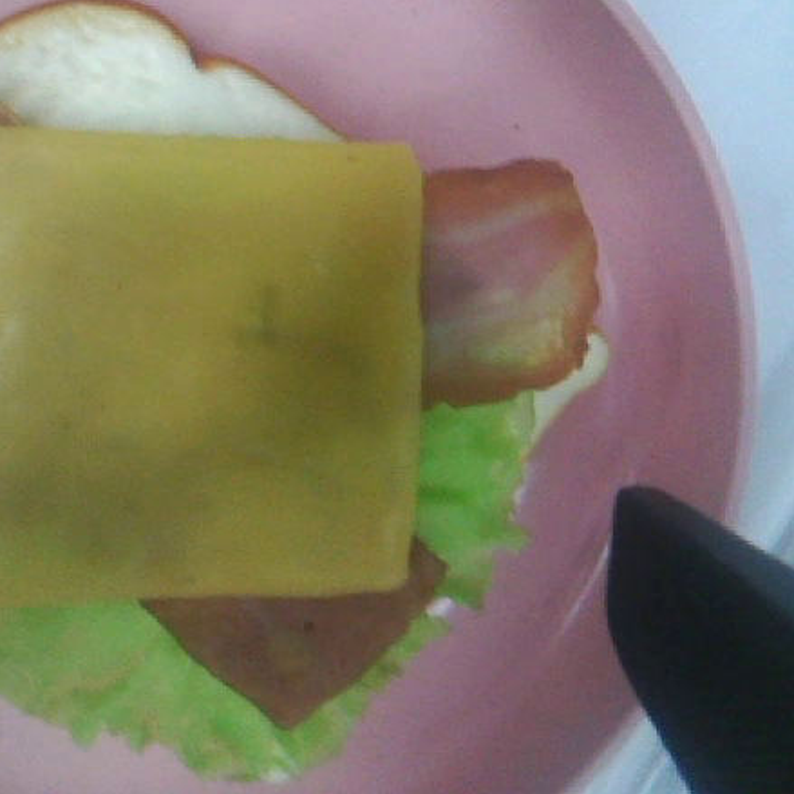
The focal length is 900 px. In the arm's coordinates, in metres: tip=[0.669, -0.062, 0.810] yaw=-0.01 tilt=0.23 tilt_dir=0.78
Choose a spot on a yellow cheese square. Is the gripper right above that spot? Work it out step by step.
Yellow cheese square: at (151, 353)
Spot straight below the gripper: (243, 482)
Offset right in the image ≈ -0.015 m
Offset up in the image ≈ 0.023 m
Image right, in the arm's axes = (cos(yaw), sin(yaw)) = (cos(-0.01), sin(-0.01)) = (1.000, -0.010)
Image up, in the arm's axes = (-sin(yaw), cos(yaw)) = (0.010, 1.000)
Move = offset right × image right + offset up × image up = -0.015 × (1.000, -0.010) + 0.023 × (0.010, 1.000) = (-0.015, 0.023) m
Target = tip + move = (0.669, -0.062) + (-0.015, 0.023) = (0.654, -0.039) m
Length of the move = √((-0.015)² + 0.023²) = 0.027 m
Lined up (within 0.02 m)? 0.027 ≥ 0.02, so no
